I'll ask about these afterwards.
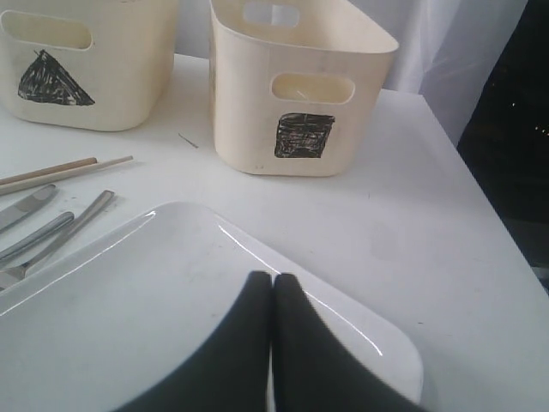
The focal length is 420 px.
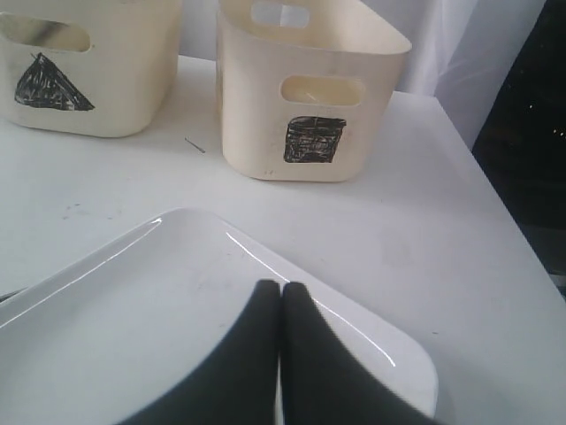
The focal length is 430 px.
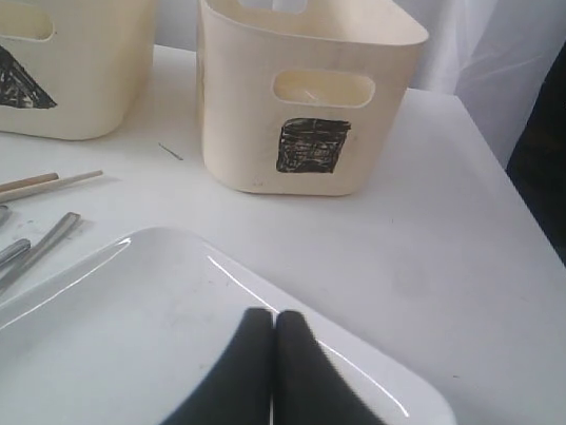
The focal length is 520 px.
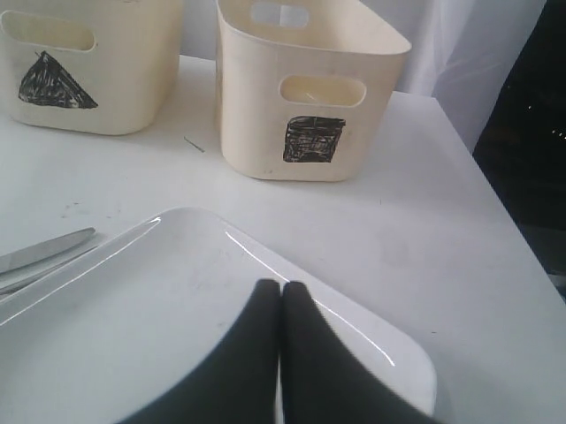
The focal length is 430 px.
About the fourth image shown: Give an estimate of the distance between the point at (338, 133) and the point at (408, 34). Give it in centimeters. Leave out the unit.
44.6
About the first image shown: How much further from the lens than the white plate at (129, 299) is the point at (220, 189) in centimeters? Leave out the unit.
11.7
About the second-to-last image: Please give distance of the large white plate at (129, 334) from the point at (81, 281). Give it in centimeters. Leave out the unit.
5.2
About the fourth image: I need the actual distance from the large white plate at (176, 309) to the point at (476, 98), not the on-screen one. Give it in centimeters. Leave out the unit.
67.8
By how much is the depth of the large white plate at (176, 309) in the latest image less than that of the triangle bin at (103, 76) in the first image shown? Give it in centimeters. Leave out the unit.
10.6
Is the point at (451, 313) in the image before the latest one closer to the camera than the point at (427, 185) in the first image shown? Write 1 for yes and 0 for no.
1
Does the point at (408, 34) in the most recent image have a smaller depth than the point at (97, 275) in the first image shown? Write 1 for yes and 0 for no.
0
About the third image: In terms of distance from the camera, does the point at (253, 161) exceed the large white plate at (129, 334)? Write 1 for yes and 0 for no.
1
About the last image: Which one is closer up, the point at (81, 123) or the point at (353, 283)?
point at (353, 283)
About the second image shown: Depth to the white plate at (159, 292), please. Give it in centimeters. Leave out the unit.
30.0
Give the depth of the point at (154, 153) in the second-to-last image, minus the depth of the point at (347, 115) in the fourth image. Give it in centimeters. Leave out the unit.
8.1
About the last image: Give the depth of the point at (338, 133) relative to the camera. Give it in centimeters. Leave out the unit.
39.3
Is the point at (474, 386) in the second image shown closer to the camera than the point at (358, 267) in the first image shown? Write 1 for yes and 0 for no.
1
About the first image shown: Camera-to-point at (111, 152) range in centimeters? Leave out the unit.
42.5
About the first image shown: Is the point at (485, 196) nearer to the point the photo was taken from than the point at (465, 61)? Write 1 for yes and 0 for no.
1
